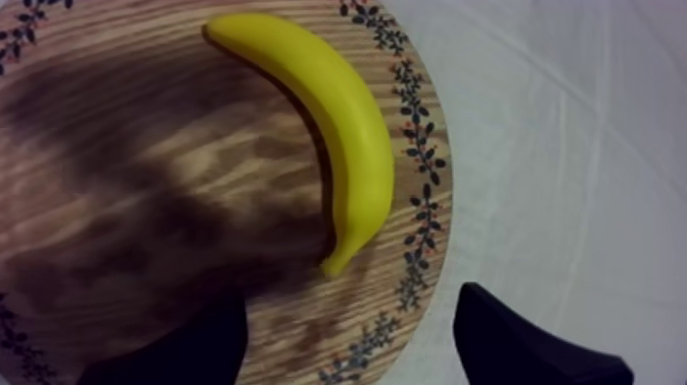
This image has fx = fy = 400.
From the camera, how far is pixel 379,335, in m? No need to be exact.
Its depth is about 0.24 meters.
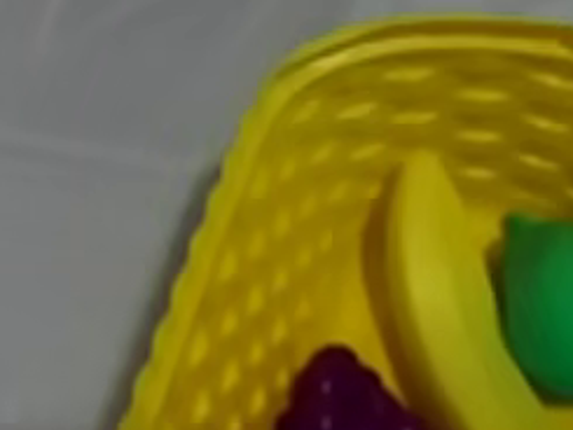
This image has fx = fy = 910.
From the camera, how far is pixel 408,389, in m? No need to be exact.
Its depth is about 0.34 meters.
